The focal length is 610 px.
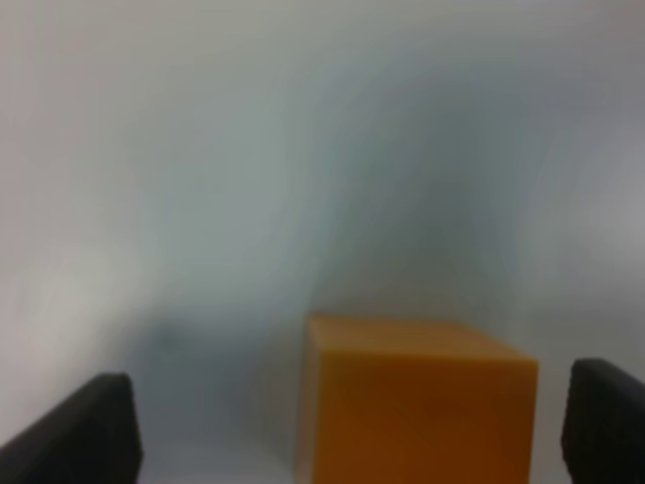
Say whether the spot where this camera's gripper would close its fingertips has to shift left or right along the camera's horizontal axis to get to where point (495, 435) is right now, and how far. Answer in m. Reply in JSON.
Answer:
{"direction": "right", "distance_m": 0.027}

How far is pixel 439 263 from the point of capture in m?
0.142

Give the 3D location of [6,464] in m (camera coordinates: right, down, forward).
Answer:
(-0.044, 0.030, 0.085)

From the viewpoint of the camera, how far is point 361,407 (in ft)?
0.342

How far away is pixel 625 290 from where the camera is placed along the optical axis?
14.7 cm

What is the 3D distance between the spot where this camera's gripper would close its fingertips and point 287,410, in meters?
0.023

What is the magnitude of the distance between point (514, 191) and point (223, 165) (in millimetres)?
67

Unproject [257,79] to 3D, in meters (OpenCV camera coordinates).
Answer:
(-0.015, -0.036, 0.137)

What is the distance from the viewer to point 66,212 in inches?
5.23

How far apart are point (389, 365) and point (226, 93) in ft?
0.232

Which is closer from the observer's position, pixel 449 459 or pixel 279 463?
pixel 449 459

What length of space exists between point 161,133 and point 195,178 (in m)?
0.012

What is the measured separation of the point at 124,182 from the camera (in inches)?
5.28

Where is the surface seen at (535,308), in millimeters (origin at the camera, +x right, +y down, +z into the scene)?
(49, 15, 145)

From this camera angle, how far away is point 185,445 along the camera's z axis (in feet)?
0.448

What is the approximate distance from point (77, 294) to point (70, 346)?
0.011 metres

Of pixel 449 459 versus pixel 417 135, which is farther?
pixel 417 135

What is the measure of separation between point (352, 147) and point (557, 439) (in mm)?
84

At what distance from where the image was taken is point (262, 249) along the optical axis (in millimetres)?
138

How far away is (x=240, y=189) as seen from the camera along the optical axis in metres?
0.137

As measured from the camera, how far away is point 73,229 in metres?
0.133

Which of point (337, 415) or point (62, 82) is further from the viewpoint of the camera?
point (62, 82)

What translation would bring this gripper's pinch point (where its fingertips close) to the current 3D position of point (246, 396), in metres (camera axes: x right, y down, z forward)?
(-0.020, 0.005, 0.018)

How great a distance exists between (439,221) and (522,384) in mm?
45

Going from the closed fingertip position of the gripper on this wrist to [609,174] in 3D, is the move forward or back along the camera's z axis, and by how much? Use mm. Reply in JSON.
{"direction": "forward", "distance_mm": 26}
